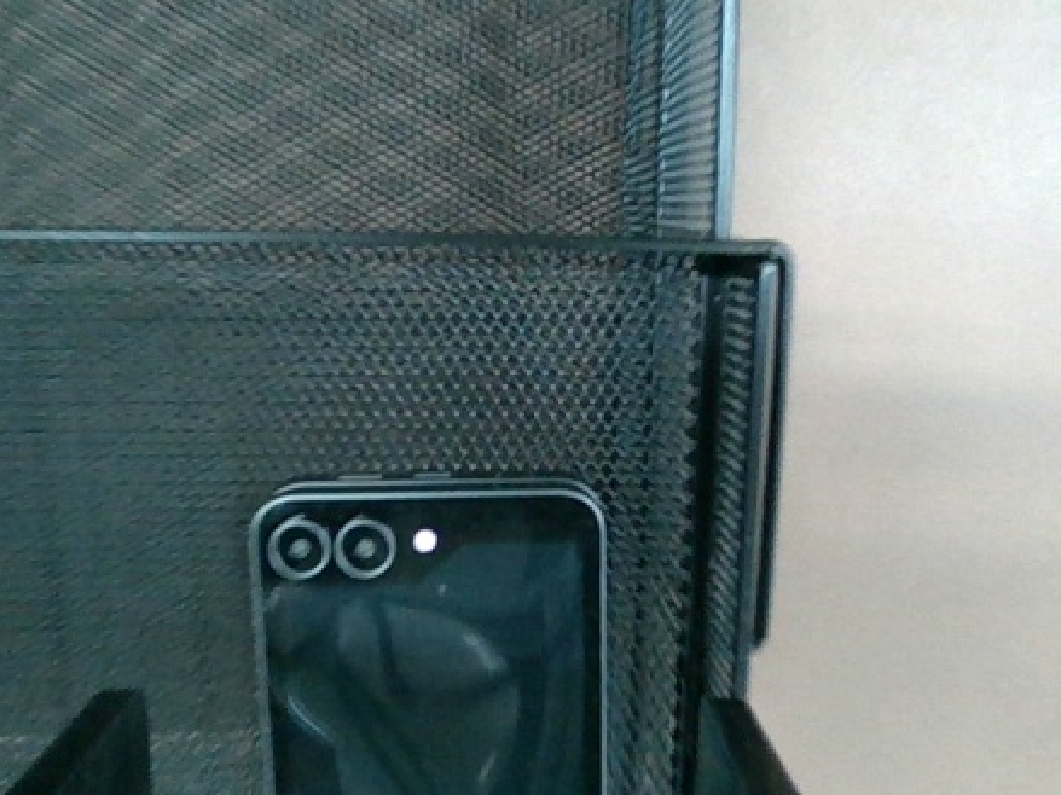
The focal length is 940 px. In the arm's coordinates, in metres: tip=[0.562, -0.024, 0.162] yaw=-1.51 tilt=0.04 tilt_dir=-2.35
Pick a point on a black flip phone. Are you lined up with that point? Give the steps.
Black flip phone: at (428, 680)
Going straight down, the gripper lands at: (443, 525)
Error right in the image ≈ -0.006 m
Error up in the image ≈ -0.050 m
Image right, in the arm's axes = (cos(yaw), sin(yaw)) = (cos(-1.51), sin(-1.51)) = (0.061, -0.998)
Image up, in the arm's axes = (-sin(yaw), cos(yaw)) = (0.998, 0.061)
Move = error right × image right + error up × image up = -0.006 × (0.061, -0.998) + (-0.050) × (0.998, 0.061) = (-0.050, 0.003) m
New position = tip + move = (0.562, -0.024) + (-0.050, 0.003) = (0.512, -0.021) m
Length of the move = √((-0.050)² + 0.003²) = 0.050 m
Lined up (within 0.02 m)? 0.050 ≥ 0.02, so no
